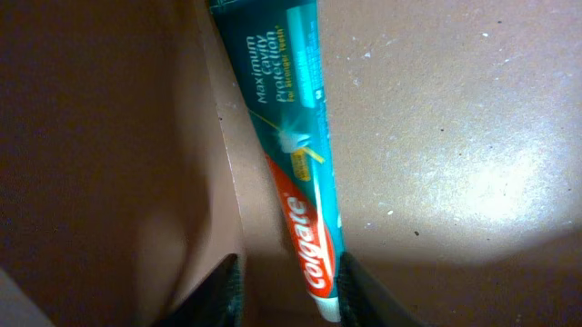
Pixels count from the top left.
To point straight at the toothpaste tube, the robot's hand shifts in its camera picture up.
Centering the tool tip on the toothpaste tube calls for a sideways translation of 6 millimeters left.
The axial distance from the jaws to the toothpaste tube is 17 millimeters.
